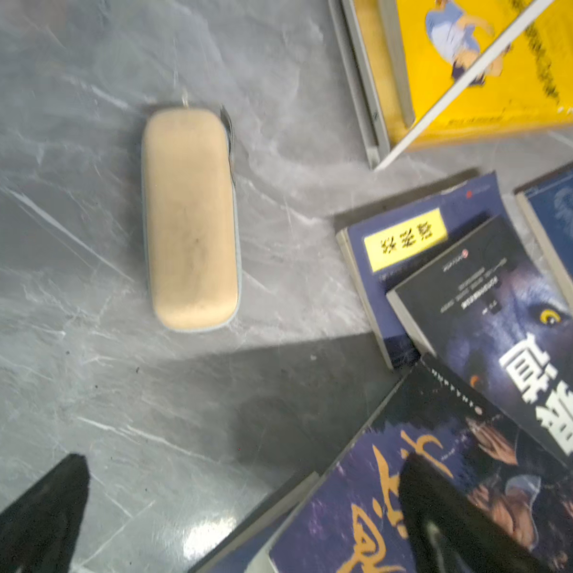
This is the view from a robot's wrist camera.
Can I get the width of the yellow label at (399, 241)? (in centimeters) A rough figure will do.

about 3cm

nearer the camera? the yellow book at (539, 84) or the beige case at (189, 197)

the beige case

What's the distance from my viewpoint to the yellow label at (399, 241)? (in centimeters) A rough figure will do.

about 30cm

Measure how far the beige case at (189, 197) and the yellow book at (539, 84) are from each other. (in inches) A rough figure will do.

about 14in

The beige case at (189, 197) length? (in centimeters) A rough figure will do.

about 17cm

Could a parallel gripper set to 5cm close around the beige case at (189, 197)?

no

